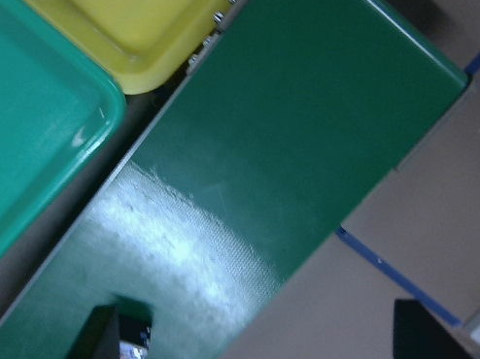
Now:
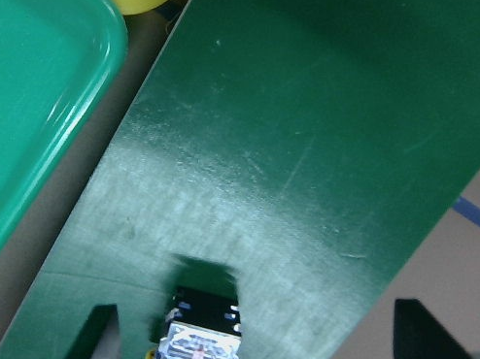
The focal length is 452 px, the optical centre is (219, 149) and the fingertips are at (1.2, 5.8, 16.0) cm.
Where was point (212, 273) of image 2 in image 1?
[138, 304]
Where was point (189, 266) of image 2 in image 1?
[121, 301]
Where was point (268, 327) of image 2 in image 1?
[170, 343]
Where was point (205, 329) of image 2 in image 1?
[126, 342]
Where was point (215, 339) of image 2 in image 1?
[131, 349]
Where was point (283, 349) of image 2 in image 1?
[178, 358]
